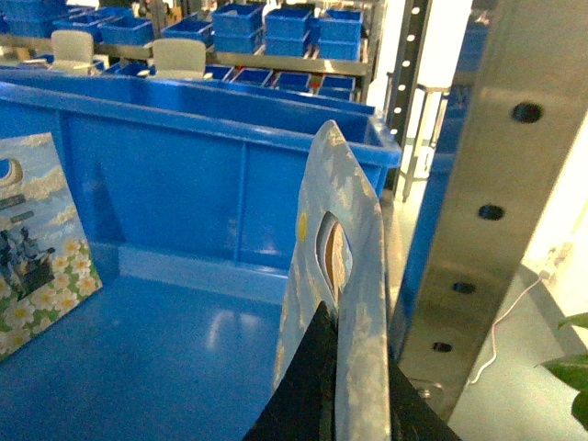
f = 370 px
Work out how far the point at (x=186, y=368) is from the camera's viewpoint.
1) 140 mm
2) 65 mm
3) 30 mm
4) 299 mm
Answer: 4
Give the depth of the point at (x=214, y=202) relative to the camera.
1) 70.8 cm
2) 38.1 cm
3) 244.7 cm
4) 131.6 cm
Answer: 2
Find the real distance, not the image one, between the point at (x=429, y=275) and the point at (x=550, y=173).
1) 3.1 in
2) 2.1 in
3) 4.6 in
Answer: 1
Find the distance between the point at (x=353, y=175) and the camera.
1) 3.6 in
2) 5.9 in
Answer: 1
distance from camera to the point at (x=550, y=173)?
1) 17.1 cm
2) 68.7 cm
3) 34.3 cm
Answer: 1
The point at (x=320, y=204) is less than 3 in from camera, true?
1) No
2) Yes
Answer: 1
